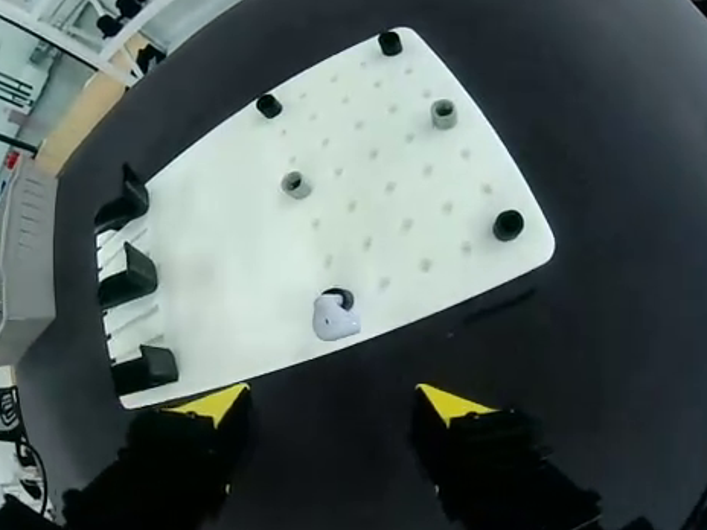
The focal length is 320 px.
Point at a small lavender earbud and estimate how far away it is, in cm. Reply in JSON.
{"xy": [334, 317], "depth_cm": 11.5}
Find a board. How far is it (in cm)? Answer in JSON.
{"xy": [361, 163], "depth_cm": 15.2}
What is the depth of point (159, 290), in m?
0.189
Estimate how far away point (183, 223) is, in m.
0.188
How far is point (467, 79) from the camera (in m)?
0.145
